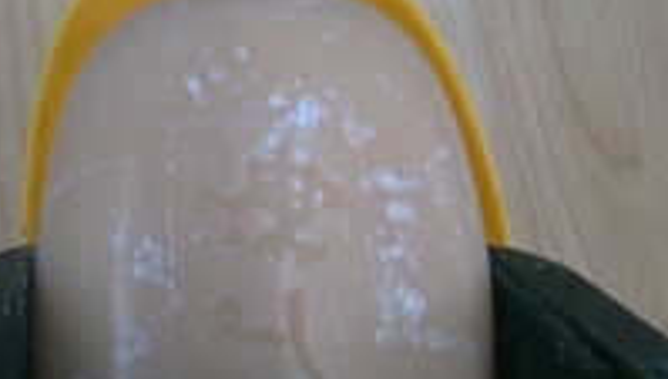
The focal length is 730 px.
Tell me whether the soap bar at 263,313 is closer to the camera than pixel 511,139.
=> yes
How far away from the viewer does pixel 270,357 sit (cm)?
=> That's 7.0 cm.
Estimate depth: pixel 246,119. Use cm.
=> Pixel 246,119 sits about 7.8 cm away.
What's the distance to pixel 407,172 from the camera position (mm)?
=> Somewhere near 84 mm.
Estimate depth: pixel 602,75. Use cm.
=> It's roughly 19.4 cm from the lens.
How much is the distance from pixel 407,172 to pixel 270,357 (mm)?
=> Around 27 mm.
